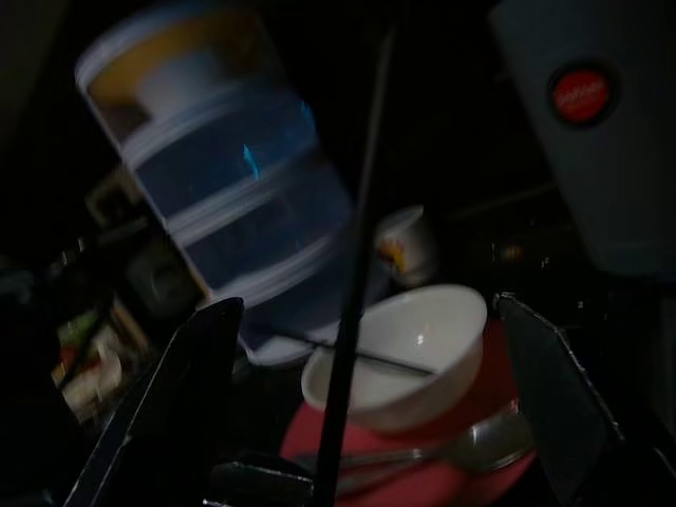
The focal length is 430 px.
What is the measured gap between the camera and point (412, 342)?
0.374 m

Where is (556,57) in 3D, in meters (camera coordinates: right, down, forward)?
(0.154, -0.131, 0.296)

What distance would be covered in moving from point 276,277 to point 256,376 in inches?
5.55

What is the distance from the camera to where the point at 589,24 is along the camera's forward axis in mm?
276

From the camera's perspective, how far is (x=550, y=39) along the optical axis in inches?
11.55

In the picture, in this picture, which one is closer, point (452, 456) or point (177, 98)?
point (452, 456)

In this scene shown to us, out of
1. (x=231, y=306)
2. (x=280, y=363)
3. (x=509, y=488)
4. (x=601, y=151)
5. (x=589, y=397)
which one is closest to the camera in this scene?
(x=589, y=397)

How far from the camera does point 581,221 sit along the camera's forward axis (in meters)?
0.358

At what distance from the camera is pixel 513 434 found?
0.239m

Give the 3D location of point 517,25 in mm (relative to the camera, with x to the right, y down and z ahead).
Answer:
(132, -160, 309)

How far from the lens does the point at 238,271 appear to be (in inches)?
21.95

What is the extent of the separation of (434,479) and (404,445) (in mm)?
35

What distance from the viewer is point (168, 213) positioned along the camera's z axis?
1.691 ft

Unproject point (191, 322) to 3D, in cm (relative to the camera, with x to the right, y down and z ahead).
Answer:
(-3.0, 1.6, 8.7)

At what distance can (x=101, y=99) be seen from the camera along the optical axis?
1.613 feet

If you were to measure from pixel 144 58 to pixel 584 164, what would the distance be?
0.444m

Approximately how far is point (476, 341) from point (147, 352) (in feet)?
2.126

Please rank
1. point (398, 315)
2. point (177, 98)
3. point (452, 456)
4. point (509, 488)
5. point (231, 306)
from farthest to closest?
point (177, 98) → point (398, 315) → point (452, 456) → point (509, 488) → point (231, 306)

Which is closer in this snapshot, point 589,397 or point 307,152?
point 589,397

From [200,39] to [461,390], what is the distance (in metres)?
0.442

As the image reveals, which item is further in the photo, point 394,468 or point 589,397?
point 394,468

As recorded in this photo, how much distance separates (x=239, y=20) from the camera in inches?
19.49

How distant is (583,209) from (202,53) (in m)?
0.419
